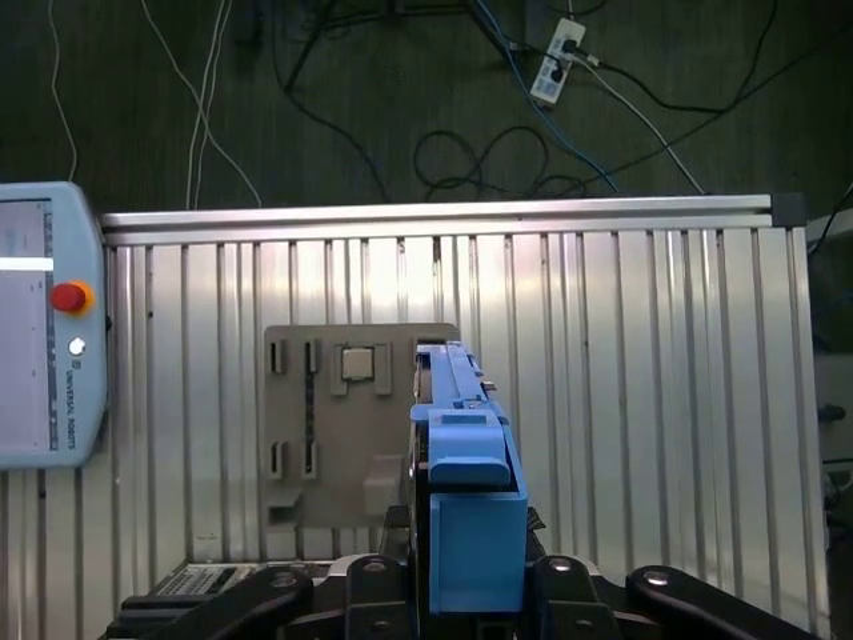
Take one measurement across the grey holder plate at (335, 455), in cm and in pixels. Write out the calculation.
Physical size ≈ 21.4 cm
Edge pixels: (358, 526), (361, 326)
Apparent size = √((361 − 358)² + (526 − 326)²) = 200 px
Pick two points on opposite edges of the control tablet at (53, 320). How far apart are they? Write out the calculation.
Physical size ≈ 29.3 cm
Edge pixels: (53, 182), (53, 466)
Apparent size = 466 − 182 = 284 px
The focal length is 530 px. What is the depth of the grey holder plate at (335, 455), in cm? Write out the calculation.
Distance from the camera = focal length × physical size / apparent size = 530 × 21.4 / 200 = 56.7 cm
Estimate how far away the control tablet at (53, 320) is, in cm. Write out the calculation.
Distance from the camera = focal length × physical size / apparent size = 530 × 29.3 / 284 = 54.7 cm
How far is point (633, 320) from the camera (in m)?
0.59
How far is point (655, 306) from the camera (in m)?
0.59
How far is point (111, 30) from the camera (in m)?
1.46
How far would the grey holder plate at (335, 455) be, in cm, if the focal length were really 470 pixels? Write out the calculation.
Distance from the camera = focal length × physical size / apparent size = 470 × 21.4 / 200 = 50.3 cm
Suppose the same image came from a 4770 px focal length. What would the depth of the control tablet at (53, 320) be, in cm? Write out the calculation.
Distance from the camera = focal length × physical size / apparent size = 4770 × 29.3 / 284 = 492.1 cm
